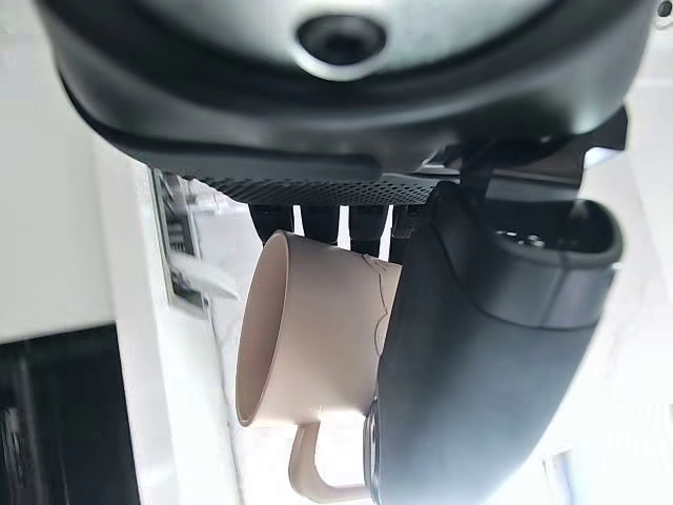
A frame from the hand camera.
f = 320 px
In terms of distance to the camera, between pixel (58, 195) and pixel (323, 165) the larger belongs to pixel (58, 195).
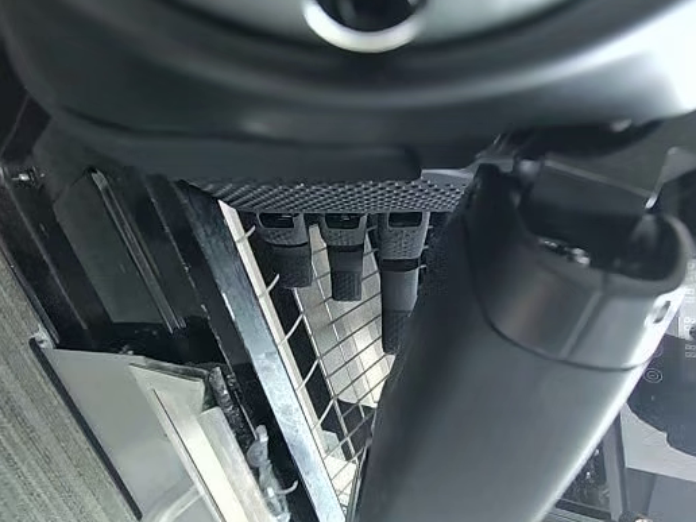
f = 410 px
In terms of distance to the camera, between pixel (420, 371) and pixel (424, 213) the larger belongs to pixel (424, 213).
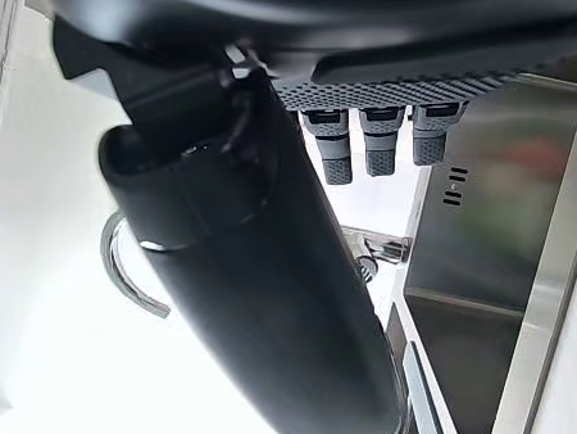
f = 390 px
In terms of distance to the camera, between pixel (312, 182) and pixel (446, 121) the larger belongs to pixel (446, 121).
